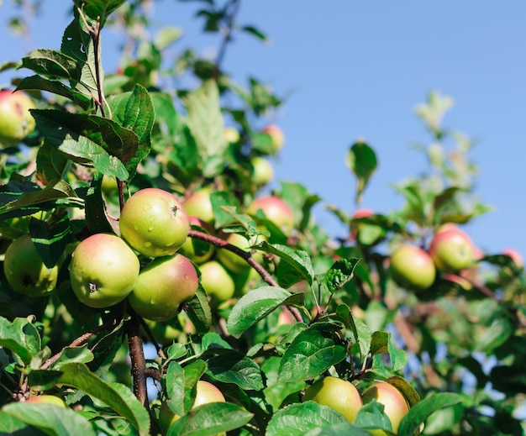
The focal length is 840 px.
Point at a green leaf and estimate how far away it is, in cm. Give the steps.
Pixel: (258, 307)
Opposite edges: (227, 324), (302, 294)
Size in the image = sqrt((302 - 227)^2 + (324 - 294)^2) = 81 px
Actual size: about 7.3 cm
Depth = focal length * actual size / size in the image = 840 * 7.3 / 81 = 75.7 cm
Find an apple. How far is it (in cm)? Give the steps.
Pixel: (103, 270)
Opposite edges: (93, 307), (113, 234)
Size in the image = sqrt((113 - 93)^2 + (307 - 234)^2) = 76 px
Actual size: about 6.5 cm
Depth = focal length * actual size / size in the image = 840 * 6.5 / 76 = 71.8 cm
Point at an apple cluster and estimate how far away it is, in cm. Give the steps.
Pixel: (123, 265)
Opposite edges: (94, 306), (183, 208)
Size in the image = sqrt((183 - 94)^2 + (306 - 208)^2) = 132 px
Actual size: about 11.7 cm
Depth = focal length * actual size / size in the image = 840 * 11.7 / 132 = 74.5 cm
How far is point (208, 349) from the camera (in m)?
0.782
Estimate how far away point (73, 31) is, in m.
0.756
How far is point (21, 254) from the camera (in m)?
0.815
